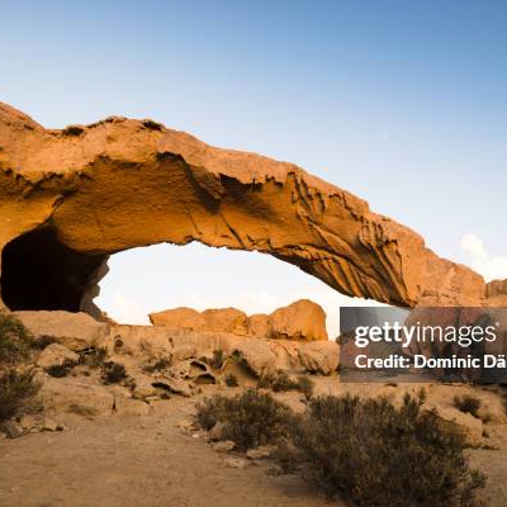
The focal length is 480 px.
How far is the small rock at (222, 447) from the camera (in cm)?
598.8
